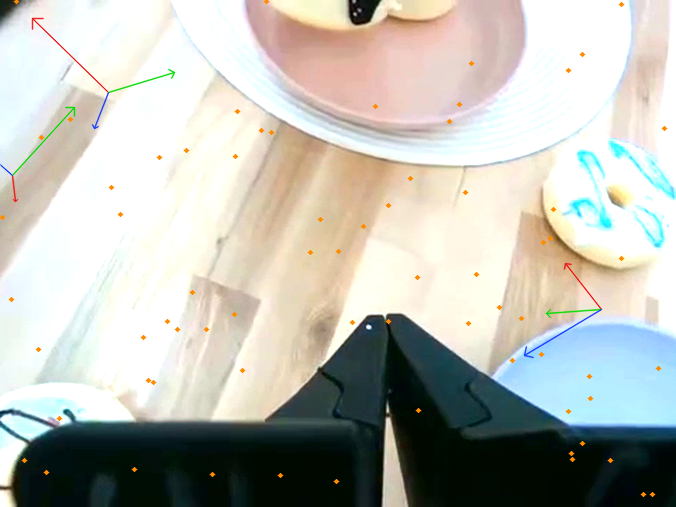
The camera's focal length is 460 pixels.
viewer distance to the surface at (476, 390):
0.067 metres
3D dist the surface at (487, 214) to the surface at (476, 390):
0.237 metres
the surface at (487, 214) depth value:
0.287 metres
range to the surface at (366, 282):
0.262 metres
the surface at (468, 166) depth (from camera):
0.298 metres
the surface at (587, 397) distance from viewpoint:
0.242 metres
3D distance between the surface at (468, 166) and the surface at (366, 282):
0.107 metres
